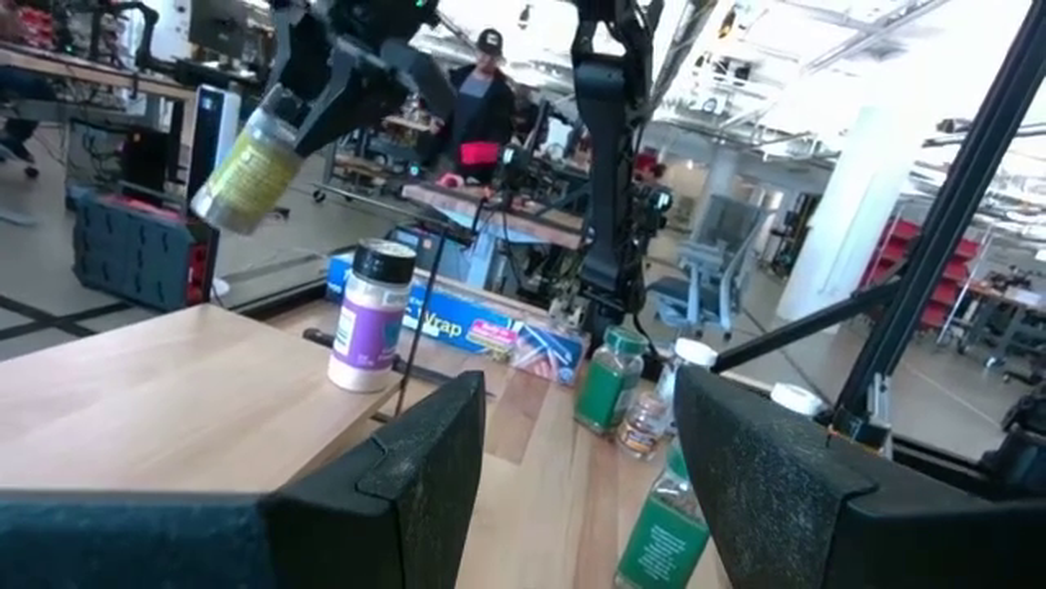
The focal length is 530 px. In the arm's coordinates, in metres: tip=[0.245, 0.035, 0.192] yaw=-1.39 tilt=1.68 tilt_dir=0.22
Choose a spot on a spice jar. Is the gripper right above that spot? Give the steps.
Spice jar: at (245, 167)
Spot straight below the gripper: below the image
Gap right in the image ≈ -0.205 m
Gap up in the image ≈ 0.258 m
Image right, in the arm's axes = (cos(yaw), sin(yaw)) = (cos(-1.39), sin(-1.39)) = (0.180, -0.984)
Image up, in the arm's axes = (-sin(yaw), cos(yaw)) = (0.984, 0.180)
Move = gap right * image right + gap up * image up = -0.205 * (0.180, -0.984) + 0.258 * (0.984, 0.180) = (0.217, 0.248) m
Goal = tip + move = (0.245, 0.035) + (0.217, 0.248) = (0.462, 0.283) m
Length of the move = sqrt(0.217^2 + 0.248^2) = 0.330 m
Lined up (within 0.02 m)? 0.330 >= 0.02, so no
